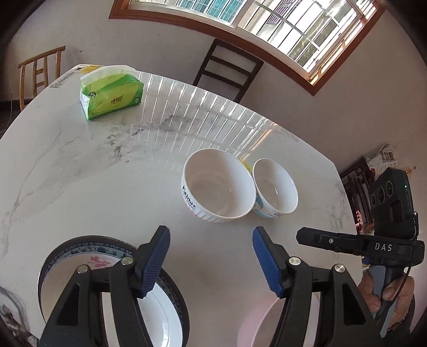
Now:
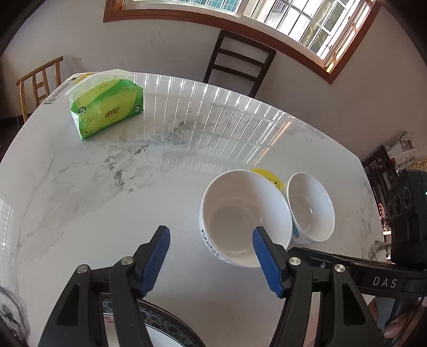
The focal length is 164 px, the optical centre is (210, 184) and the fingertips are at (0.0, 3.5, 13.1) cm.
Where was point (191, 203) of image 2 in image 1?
[175, 176]
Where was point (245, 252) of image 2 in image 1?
[216, 215]
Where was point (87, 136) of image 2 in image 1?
[92, 117]
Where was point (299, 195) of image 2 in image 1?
[266, 179]
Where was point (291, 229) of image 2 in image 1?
[255, 198]
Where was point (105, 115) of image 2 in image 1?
[110, 101]
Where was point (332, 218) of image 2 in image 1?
[295, 199]
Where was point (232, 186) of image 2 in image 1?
[206, 161]
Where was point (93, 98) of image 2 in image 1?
[103, 86]
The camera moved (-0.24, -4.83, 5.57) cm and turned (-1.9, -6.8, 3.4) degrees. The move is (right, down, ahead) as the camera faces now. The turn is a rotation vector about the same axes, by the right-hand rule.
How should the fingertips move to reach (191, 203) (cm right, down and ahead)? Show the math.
In image 1: (175, 176)
Lens distortion: small
Corrected for the turn = (175, 176) rotated by (1.9, 6.8, -3.4) degrees = (194, 172)
Shift in y = 172 - 203 = -31 px
Pixels from centre = 172 - 184 = -12 px
Depth = (focal length · move down - pixels from centre · move ahead) / shift = (164 · (-4.83) - (-12) · 5.57) / (-31) = (-792.12 - (-66.84)) / (-31) = -725.28 / (-31) = 23.4 cm
Right of the camera = (x - centre x) · depth / focal length = (191 - 210) · 23.4 / 164 = -2.7 cm
Down from the camera = (y - centre y) · depth / focal length = (203 - 184) · 23.4 / 164 = 2.7 cm
Offset = (right, down, depth) - fingertips = (-2.7, 2.7, 23.4) - (0.0, 3.5, 13.1) = (-2.7, -0.8, 10.3) cm
Is that point where the fingertips would close? no
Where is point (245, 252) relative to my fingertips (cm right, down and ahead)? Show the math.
In image 1: (216, 215)
Lens distortion: too large to triangulate
Depth ≈ 19.6 cm
Right of the camera ≈ 4.5 cm
Down from the camera ≈ 8.8 cm
Offset = (right, down, depth) - fingertips = (4.5, 8.8, 19.6) - (0.0, 3.5, 13.1) = (4.5, 5.3, 6.5) cm
Is that point where the fingertips would close? no
